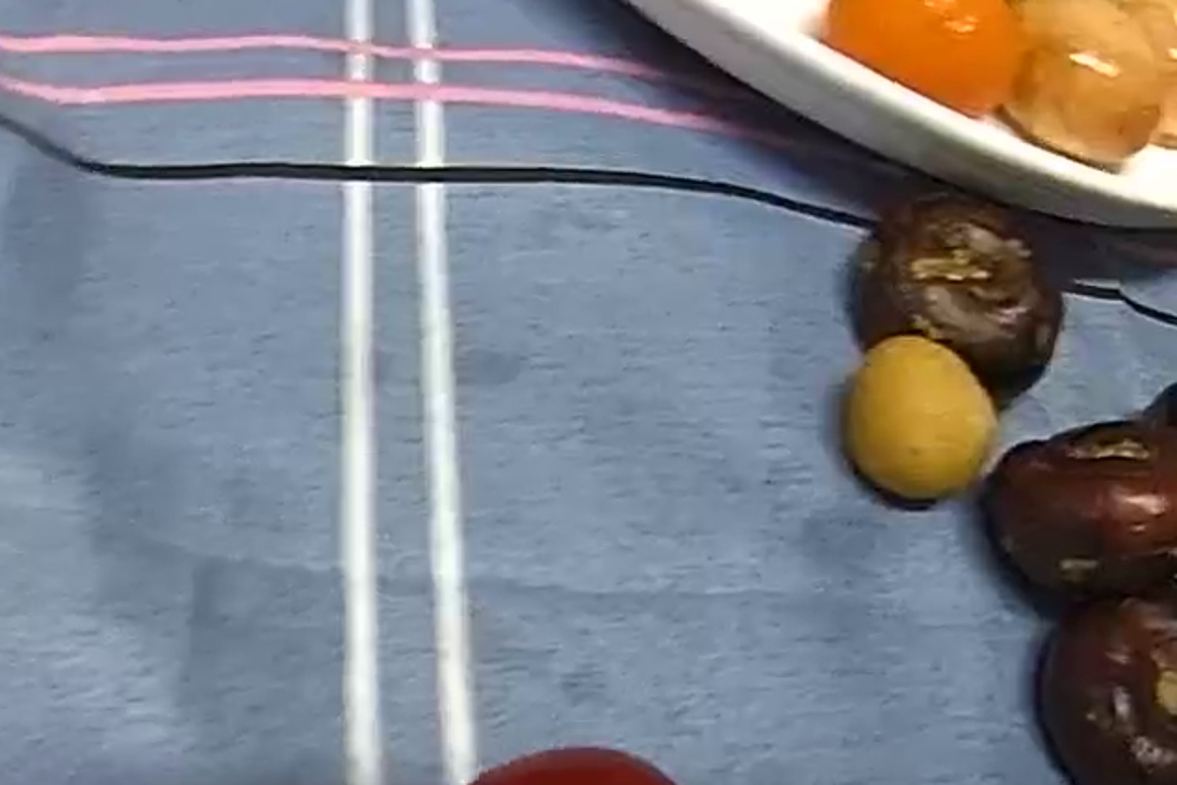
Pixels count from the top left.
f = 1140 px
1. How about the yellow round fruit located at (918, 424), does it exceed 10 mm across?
Yes.
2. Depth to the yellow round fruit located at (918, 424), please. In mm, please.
Somewhere near 184 mm.
